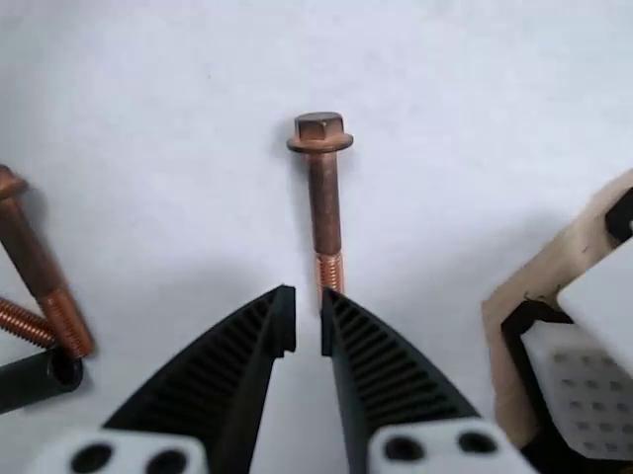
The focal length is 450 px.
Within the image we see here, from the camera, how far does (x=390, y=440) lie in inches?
3.05

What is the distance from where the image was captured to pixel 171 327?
0.186m

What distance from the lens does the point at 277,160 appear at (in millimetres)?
161

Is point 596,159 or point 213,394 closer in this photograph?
point 213,394

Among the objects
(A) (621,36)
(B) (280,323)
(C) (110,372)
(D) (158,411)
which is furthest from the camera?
(C) (110,372)

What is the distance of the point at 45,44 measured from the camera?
0.497 feet

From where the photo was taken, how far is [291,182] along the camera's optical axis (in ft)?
0.538

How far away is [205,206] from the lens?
0.551 ft

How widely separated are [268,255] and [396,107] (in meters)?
0.072

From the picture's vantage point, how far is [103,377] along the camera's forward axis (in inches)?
7.70

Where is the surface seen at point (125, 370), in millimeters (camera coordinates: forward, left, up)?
(194, 83, -58)

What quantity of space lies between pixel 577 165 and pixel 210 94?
0.132m

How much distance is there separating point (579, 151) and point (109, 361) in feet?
0.666

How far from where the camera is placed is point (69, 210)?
0.170 m

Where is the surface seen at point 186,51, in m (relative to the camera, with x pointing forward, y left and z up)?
(0.151, 0.044, 0.062)

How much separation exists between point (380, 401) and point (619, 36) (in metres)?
0.143

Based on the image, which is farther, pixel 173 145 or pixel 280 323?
pixel 173 145

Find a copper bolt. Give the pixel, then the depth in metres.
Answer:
(322, 197), 0.154 metres
